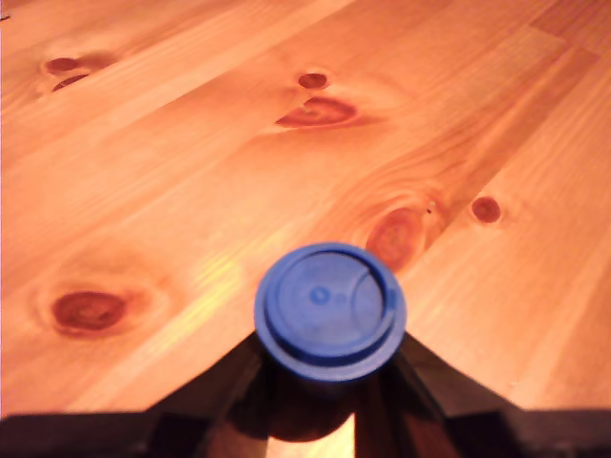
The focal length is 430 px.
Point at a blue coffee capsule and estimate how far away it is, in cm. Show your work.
Position in the image: (331, 312)
Edge pixels: (278, 261), (382, 365)
Size in pixels = √((382 − 278)² + (365 − 261)²) = 147 px
Physical size ≈ 3.3 cm
Distance = focal length × physical size / size in pixels = 430 × 3.3 / 147 = 9.7 cm
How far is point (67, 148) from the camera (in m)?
0.18
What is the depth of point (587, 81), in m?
0.23
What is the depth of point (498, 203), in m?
0.17
